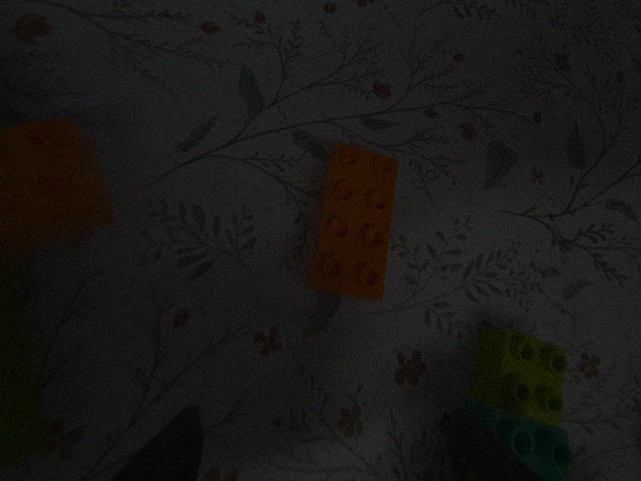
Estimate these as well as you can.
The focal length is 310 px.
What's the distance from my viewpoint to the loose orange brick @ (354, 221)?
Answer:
138 millimetres
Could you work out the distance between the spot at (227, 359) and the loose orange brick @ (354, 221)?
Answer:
77 millimetres
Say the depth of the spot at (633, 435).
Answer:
150 millimetres
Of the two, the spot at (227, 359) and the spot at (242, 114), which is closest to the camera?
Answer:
the spot at (227, 359)
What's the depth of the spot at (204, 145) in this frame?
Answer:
150 millimetres
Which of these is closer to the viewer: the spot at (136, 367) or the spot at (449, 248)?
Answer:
the spot at (136, 367)
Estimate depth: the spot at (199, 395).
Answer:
127 millimetres
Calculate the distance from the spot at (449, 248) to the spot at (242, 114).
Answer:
122 millimetres
